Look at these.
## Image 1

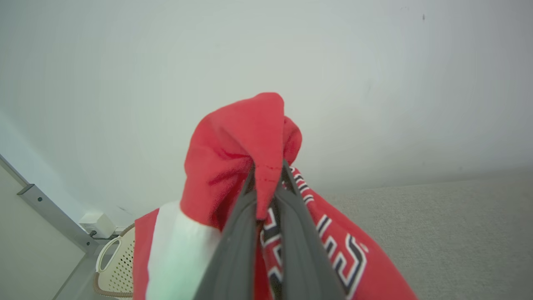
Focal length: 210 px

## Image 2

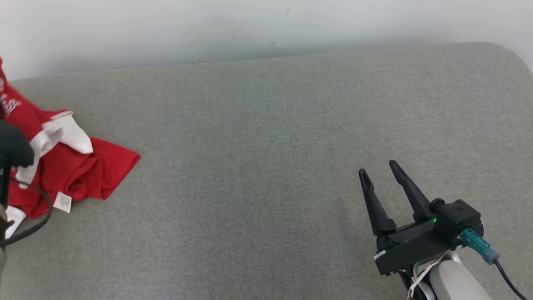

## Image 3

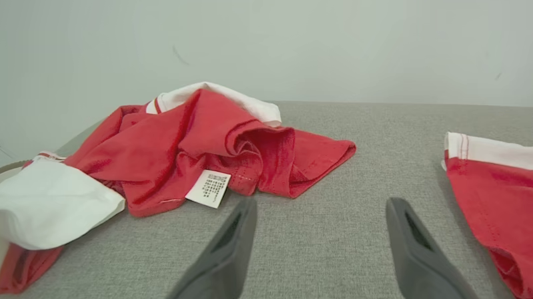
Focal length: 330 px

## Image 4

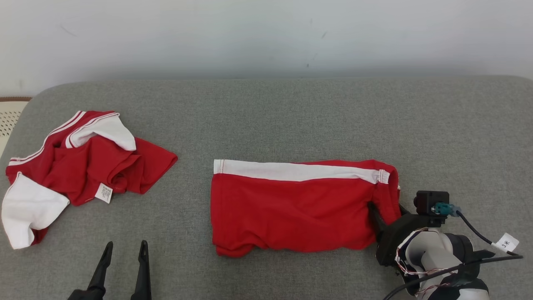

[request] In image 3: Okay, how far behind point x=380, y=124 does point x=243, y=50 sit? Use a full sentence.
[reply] The depth offset of point x=243, y=50 relative to point x=380, y=124 is 23.4 cm.
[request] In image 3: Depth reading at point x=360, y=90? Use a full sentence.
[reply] As far as I can tell, point x=360, y=90 is 56.2 cm from the camera.
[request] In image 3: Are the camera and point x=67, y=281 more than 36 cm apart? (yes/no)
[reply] no
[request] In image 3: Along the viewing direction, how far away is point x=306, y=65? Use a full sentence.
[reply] Point x=306, y=65 sits 55.9 cm from the camera.
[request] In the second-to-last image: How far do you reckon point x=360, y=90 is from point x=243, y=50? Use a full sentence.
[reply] Point x=243, y=50 lies at a distance from point x=360, y=90 of about 20.9 cm.
